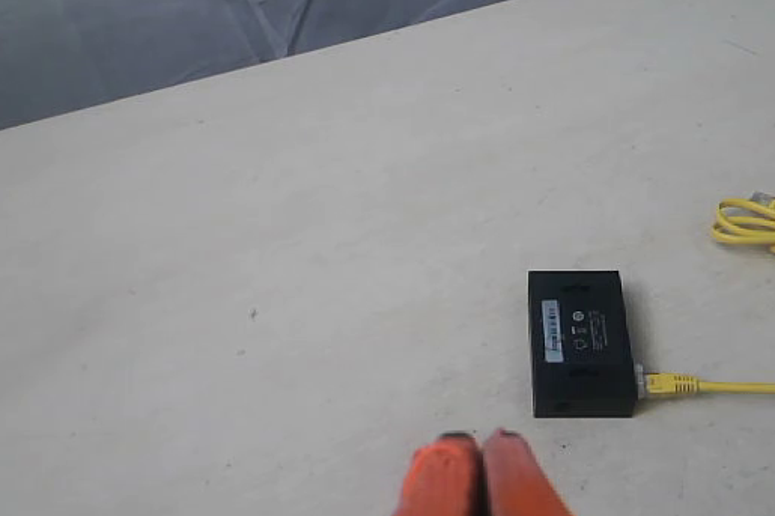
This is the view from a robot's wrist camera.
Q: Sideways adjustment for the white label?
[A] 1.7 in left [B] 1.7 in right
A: B
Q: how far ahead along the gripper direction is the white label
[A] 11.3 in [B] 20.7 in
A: A
